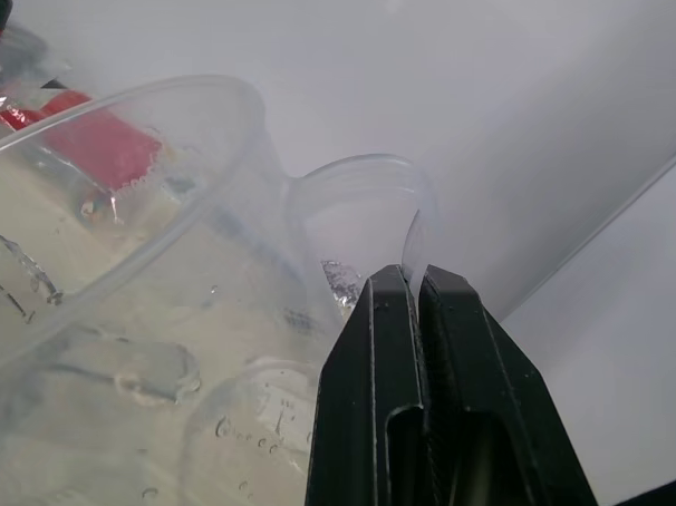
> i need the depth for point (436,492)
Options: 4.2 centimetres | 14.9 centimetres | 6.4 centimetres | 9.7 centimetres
6.4 centimetres
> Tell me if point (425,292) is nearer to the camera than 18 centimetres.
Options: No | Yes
Yes
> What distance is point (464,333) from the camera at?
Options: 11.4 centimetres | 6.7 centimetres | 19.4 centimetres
6.7 centimetres
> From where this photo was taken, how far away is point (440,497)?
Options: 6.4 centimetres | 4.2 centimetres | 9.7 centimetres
6.4 centimetres
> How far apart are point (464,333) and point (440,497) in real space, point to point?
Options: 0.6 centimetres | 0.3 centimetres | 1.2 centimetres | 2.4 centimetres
2.4 centimetres
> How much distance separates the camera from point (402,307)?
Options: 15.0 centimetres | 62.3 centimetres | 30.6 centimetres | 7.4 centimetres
7.4 centimetres
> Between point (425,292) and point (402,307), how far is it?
0.8 centimetres
